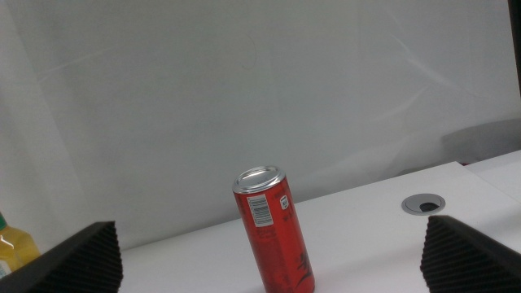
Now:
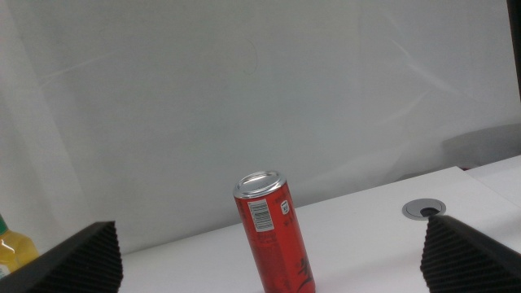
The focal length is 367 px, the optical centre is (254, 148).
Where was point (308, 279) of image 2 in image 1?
[308, 274]
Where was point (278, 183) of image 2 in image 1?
[277, 178]
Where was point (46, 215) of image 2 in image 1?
[46, 211]
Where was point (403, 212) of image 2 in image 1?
[402, 207]
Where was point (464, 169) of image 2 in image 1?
[463, 164]
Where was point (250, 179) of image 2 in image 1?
[249, 174]
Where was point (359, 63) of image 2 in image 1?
[358, 58]
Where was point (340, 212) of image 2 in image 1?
[340, 208]
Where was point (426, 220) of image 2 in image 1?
[425, 216]
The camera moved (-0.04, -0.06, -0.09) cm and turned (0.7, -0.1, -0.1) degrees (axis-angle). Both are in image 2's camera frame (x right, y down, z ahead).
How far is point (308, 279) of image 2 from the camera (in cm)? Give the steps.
Match in image 1: (308, 274)
Lens distortion: small
Corrected for the turn = (308, 274) rotated by (-0.7, 0.1, 0.1) degrees = (309, 279)
Shift in x = 309 - 308 = 1 px, too small to triangulate
Depth ≈ 37.6 cm
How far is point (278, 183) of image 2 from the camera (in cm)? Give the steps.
Match in image 1: (277, 178)
Lens distortion: small
Corrected for the turn = (277, 178) rotated by (-0.7, 0.1, 0.1) degrees = (278, 183)
Shift in x = 278 - 278 = 0 px, too small to triangulate
Depth ≈ 34.3 cm
